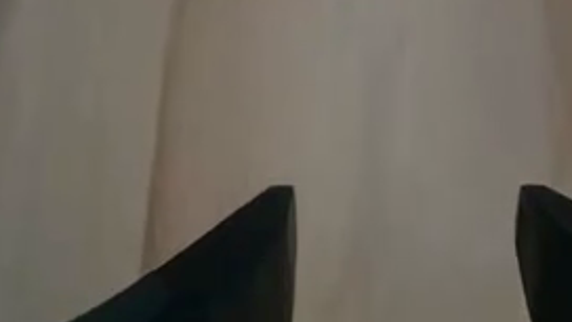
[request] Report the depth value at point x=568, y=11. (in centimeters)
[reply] Approximately 22.6 centimeters
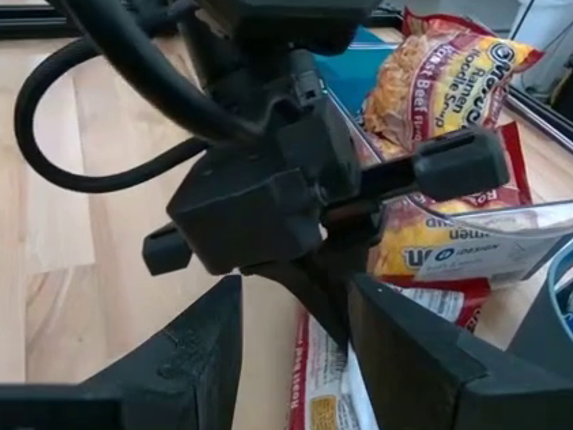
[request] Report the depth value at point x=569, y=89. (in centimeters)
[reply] Approximately 216.3 centimeters
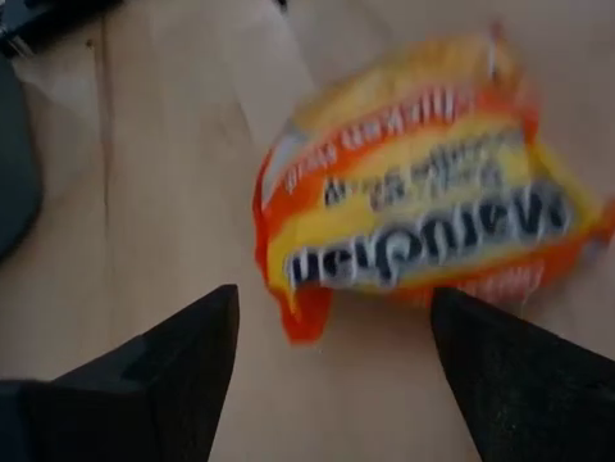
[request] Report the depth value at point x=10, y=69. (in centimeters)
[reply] Approximately 32.9 centimeters
